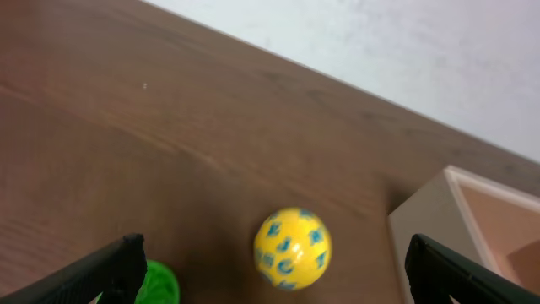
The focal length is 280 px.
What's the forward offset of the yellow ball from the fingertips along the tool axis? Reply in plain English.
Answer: I'd say 87 mm.
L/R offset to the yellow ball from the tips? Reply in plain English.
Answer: My estimate is 17 mm to the right.
